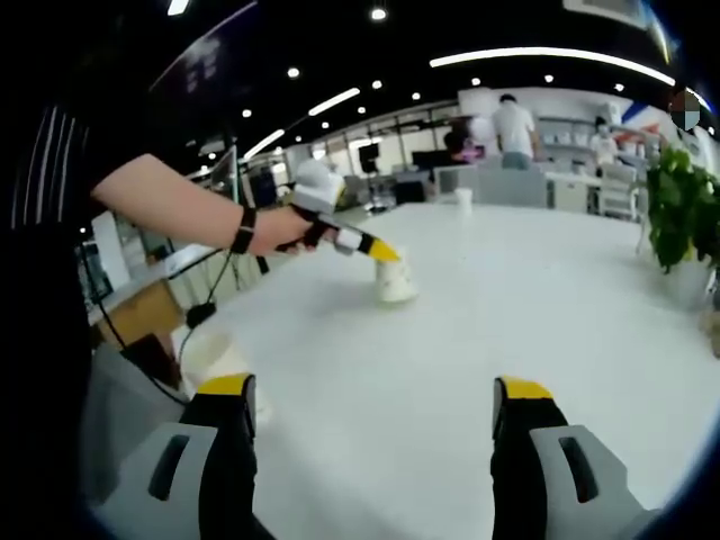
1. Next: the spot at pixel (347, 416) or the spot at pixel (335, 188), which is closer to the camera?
spot at pixel (347, 416)
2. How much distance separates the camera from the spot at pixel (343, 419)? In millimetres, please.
223
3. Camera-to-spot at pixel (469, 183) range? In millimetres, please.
1030
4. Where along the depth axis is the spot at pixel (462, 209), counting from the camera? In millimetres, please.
913
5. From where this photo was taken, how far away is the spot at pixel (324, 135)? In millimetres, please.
4944
